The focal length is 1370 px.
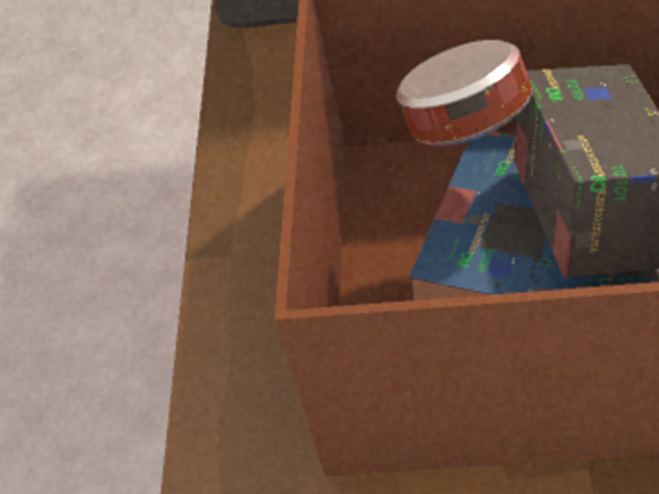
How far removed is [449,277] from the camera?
89.2 cm

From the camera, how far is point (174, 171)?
235.1 cm

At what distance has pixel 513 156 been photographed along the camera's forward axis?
3.178ft

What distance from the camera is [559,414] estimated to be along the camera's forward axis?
2.710 ft

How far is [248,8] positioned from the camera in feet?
3.915

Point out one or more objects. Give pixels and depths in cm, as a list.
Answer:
- can (464, 92): 84.6 cm
- box (603, 171): 81.0 cm

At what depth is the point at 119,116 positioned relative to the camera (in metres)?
2.462

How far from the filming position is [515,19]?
96.8cm

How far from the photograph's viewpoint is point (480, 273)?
891 millimetres
